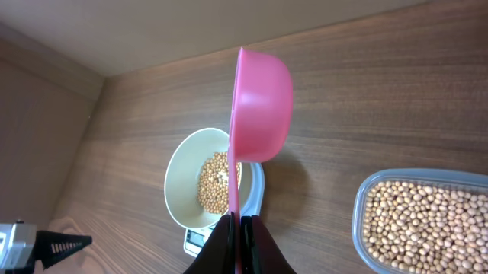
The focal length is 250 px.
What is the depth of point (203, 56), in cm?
68.1
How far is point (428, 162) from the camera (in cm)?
32.0
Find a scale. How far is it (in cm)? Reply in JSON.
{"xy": [252, 189], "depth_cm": 41.4}
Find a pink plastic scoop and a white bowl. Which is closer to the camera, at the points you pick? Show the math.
Pink plastic scoop: at (263, 86), depth ≈ 13.1 cm
White bowl: at (207, 141), depth ≈ 45.1 cm
Comparison: 13.1 < 45.1
Answer: pink plastic scoop
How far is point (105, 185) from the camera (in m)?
0.758
